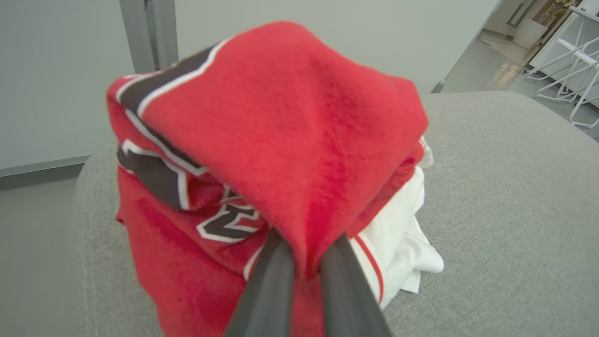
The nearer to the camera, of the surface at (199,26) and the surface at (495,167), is the surface at (495,167).
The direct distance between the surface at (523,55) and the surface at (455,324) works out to 183.0 inches.
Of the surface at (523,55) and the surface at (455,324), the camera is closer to the surface at (455,324).
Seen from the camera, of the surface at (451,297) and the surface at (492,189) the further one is the surface at (492,189).
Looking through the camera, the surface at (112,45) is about 15.8 inches away.
